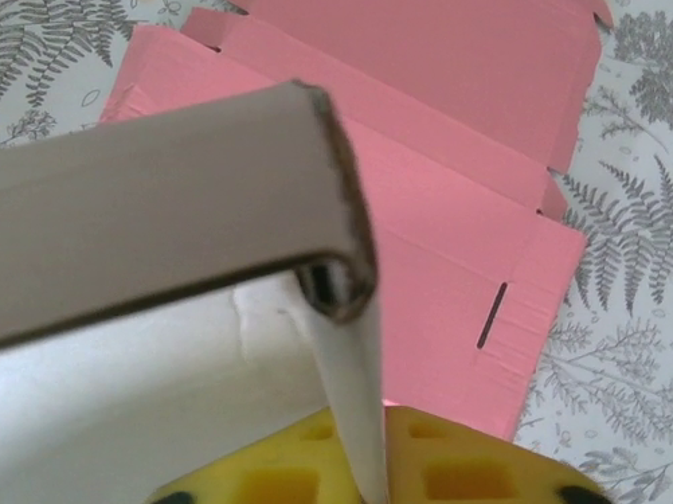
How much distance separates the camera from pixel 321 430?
0.082 m

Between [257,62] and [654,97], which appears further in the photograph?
[654,97]

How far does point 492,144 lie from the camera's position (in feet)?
0.972

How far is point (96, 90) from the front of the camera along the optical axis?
298 millimetres

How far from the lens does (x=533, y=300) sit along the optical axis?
0.287 m

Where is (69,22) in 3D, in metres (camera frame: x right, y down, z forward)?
(-0.153, -0.131, 0.302)

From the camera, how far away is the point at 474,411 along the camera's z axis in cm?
28.1

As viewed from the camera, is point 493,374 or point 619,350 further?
point 619,350

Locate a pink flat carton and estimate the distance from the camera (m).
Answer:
[445,85], 0.299 m

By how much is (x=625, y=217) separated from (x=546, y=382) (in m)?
0.122

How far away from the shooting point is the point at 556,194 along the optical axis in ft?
1.007

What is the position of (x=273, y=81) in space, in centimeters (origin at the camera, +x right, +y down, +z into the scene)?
(-3.4, -9.2, 28.2)

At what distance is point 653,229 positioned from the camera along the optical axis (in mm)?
334

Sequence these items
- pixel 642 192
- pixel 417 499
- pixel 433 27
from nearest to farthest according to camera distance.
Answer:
pixel 417 499 → pixel 433 27 → pixel 642 192

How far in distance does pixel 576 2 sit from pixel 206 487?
38.4 cm

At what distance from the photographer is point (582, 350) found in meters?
0.316

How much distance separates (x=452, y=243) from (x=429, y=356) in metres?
0.062
